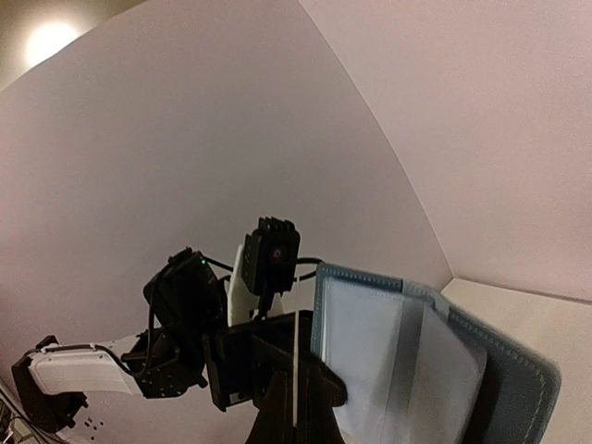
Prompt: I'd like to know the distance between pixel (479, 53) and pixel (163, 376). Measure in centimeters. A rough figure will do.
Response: Estimated: 62 cm.

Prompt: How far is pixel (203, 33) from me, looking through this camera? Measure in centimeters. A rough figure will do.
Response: 60 cm from the camera.

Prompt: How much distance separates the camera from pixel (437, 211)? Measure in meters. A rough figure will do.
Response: 0.71 m.

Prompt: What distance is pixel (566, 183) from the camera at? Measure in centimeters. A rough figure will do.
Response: Somewhere near 37 cm.

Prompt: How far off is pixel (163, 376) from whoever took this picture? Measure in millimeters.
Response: Roughly 285 mm.

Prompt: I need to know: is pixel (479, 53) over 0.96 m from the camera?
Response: no

